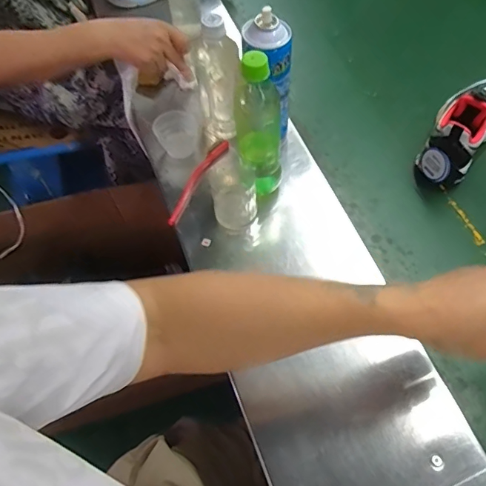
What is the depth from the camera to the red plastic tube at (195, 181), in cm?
68.2
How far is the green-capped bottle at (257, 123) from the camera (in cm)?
59.5
